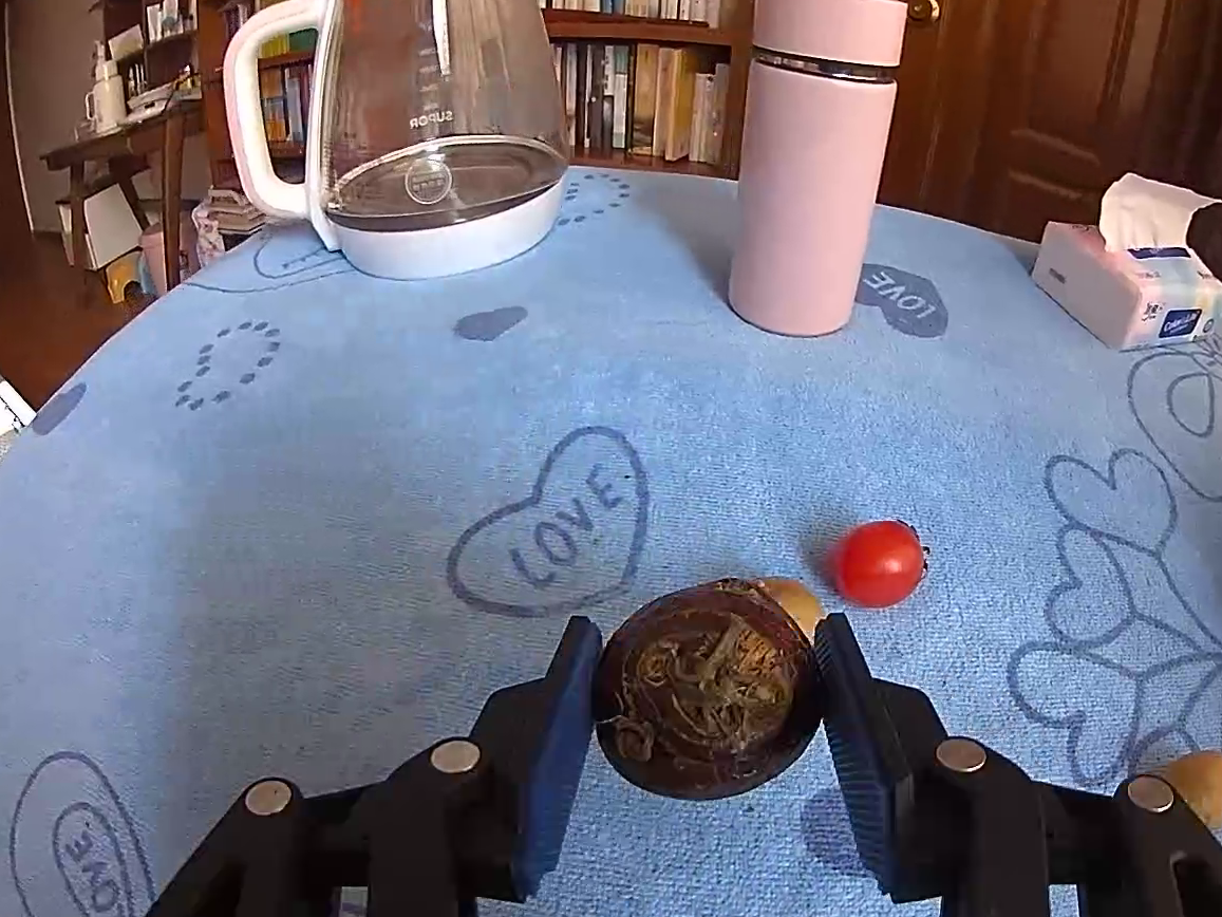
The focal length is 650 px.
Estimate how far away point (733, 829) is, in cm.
13.7
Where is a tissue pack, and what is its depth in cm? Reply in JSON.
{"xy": [1127, 276], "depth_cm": 31.2}
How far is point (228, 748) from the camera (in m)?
0.13
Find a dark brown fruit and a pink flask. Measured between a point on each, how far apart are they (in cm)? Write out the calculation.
Dark brown fruit: at (705, 705), depth: about 10.0 cm
Pink flask: at (828, 48), depth: about 21.1 cm
Gap in the image plane: about 20.5 cm
Depth gap = 21.1 - 10.0 = 11.1 cm
Distance = sqrt(gap in the image plane^2 + depth gap^2) = sqrt(20.5^2 + 11.1^2) = 23.3 cm
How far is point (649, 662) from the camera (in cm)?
10.4
